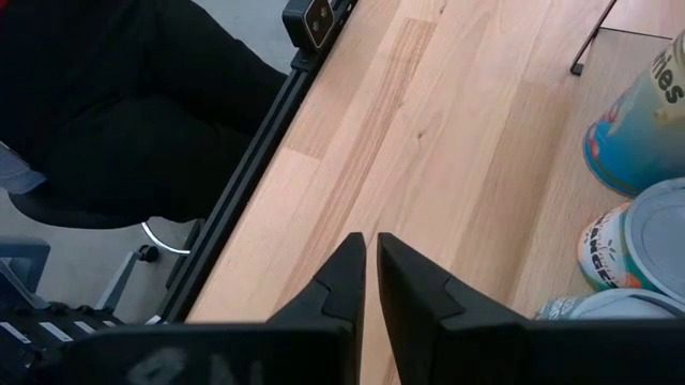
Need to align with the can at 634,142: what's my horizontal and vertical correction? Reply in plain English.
6.1 inches to the right and 0.5 inches up in the gripper's own frame.

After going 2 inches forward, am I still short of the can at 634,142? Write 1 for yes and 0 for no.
1

